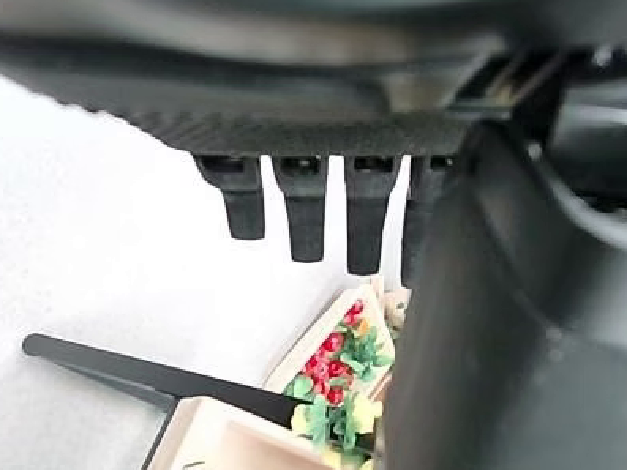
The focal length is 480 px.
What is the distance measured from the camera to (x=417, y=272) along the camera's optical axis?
0.223ft

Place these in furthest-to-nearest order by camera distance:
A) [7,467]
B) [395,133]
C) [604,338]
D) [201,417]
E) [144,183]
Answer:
[144,183] → [7,467] → [201,417] → [395,133] → [604,338]

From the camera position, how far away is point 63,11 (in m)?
0.054

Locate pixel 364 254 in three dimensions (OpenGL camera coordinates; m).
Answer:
(0.018, -0.007, -0.166)

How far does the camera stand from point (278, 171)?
0.378ft

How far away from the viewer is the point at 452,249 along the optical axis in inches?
2.37

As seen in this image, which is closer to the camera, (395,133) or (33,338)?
(395,133)

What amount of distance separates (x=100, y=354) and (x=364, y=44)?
63.4 centimetres

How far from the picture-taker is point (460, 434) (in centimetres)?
5.7

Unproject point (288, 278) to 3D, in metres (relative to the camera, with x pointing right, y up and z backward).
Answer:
(-0.064, -0.112, -1.216)

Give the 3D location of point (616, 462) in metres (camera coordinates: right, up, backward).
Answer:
(0.035, -0.026, -0.051)

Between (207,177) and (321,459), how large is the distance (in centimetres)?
33.3

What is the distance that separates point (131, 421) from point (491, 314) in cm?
88.9

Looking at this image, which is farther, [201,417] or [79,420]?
[79,420]

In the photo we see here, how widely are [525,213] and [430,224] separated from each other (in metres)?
0.017

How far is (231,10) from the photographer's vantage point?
2.03 inches

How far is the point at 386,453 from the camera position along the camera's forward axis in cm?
7.0

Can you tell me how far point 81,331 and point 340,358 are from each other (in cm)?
65.1

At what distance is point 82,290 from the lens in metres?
0.751

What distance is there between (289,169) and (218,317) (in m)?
0.928

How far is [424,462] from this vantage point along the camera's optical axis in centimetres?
6.2

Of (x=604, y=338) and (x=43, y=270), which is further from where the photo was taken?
(x=43, y=270)

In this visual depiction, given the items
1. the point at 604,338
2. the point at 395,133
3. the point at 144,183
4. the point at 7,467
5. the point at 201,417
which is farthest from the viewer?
the point at 144,183
